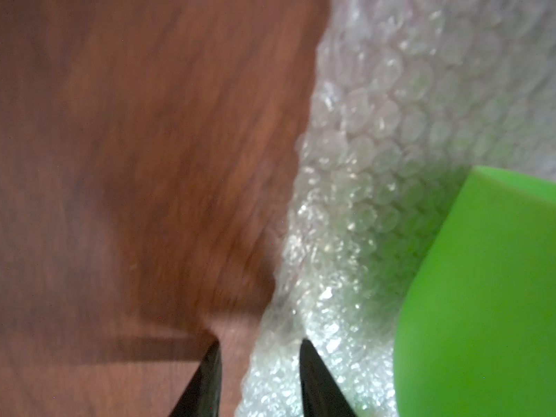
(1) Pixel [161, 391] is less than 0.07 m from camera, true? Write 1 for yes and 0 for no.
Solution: 0
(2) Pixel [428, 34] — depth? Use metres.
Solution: 0.062
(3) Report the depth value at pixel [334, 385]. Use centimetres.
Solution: 7.0
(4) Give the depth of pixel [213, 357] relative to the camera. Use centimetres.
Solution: 7.9
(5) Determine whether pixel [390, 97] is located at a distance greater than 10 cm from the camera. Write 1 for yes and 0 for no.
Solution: 0
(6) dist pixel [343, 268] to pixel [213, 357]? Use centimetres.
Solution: 5.4
